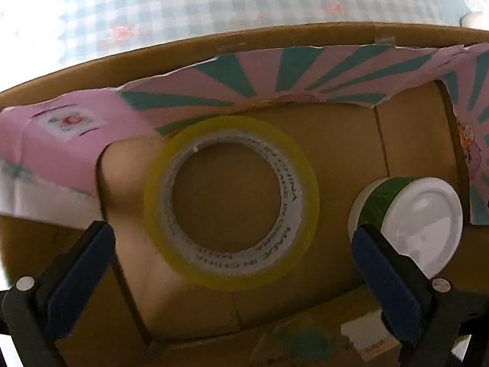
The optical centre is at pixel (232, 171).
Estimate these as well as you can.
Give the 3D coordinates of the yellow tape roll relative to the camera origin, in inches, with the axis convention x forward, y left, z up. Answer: (6.0, -0.5, -2.7)
